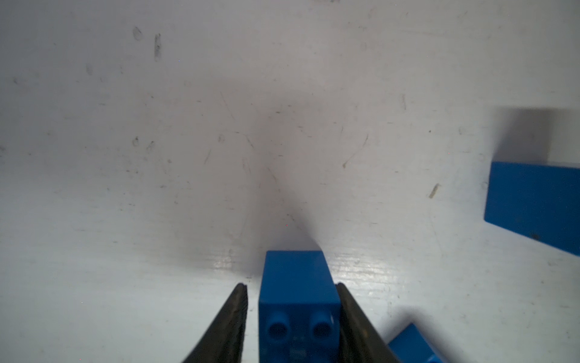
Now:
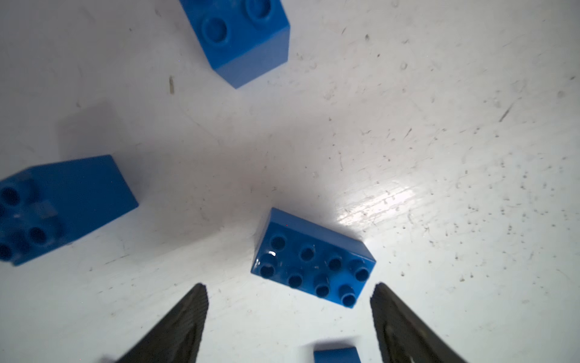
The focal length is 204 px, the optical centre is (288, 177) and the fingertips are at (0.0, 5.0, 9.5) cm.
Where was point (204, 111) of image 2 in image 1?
[446, 225]
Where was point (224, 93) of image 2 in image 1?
[472, 219]
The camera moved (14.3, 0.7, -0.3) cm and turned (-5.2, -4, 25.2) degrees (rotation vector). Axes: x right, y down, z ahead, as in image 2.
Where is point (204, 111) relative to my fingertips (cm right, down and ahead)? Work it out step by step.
Same point in image 1: (446, 225)
Lens distortion: small
With the camera's turn undone = (446, 225) rotated by (5.2, 4, -25.2) degrees = (471, 130)
Shift in x = 471 − 204 = 267 px
Pixels from centre = 471 − 288 = 183 px
Depth = (focal length × move right − pixels from centre × move ahead) ÷ shift = (204 × 14.3 − 183 × (-0.3)) ÷ 267 = (2917.2 − (-54.9)) ÷ 267 = 2972.1 ÷ 267 = 11.1 cm
Right of the camera ≈ -4.6 cm
Down from the camera ≈ -3.4 cm
From the fingertips = (right, down, depth) − fingertips = (-4.6, -3.4, 11.1) − (0.0, 5.0, 9.5) = (-4.6, -8.4, 1.6) cm
Between the fingers? no
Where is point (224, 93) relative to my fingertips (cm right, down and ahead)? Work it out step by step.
Same point in image 1: (472, 219)
Lens distortion: small
With the camera's turn undone = (472, 219) rotated by (5.2, 4, -25.2) degrees = (496, 112)
Shift in x = 496 − 224 = 272 px
Pixels from centre = 496 − 288 = 208 px
Depth = (focal length × move right − pixels from centre × move ahead) ÷ shift = (204 × 14.3 − 208 × (-0.3)) ÷ 272 = (2917.2 − (-62.4)) ÷ 272 = 2979.6 ÷ 272 = 11.0 cm
Right of the camera ≈ -3.5 cm
Down from the camera ≈ -4.2 cm
From the fingertips = (right, down, depth) − fingertips = (-3.5, -4.2, 11.0) − (0.0, 5.0, 9.5) = (-3.5, -9.2, 1.5) cm
Between the fingers? no
